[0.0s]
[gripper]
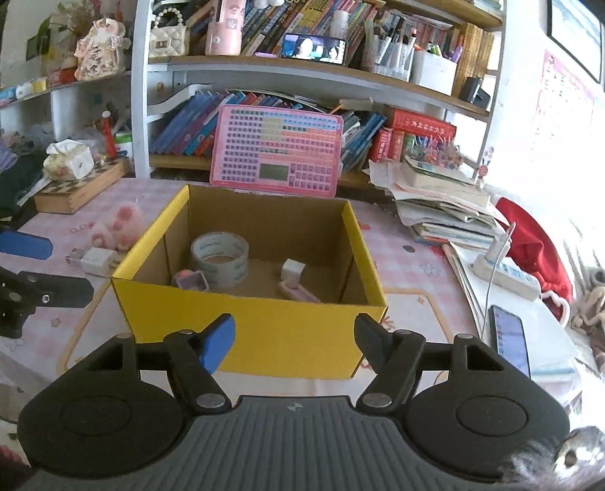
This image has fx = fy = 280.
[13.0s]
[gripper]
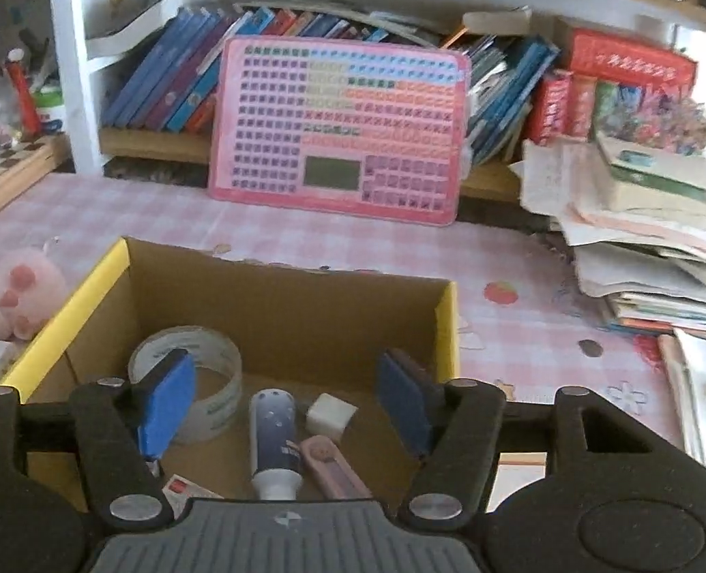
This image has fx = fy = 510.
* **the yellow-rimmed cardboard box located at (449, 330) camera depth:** 299mm
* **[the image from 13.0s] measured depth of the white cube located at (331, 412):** 351mm
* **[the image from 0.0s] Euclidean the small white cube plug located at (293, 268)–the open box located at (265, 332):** 169mm
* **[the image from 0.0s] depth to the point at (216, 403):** 53mm
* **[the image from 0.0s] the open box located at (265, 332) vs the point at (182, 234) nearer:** the open box located at (265, 332)
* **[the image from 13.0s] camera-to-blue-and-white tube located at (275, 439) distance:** 323mm
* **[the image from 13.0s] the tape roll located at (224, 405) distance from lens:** 339mm
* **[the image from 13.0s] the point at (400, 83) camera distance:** 588mm
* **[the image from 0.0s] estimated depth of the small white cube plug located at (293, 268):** 397mm
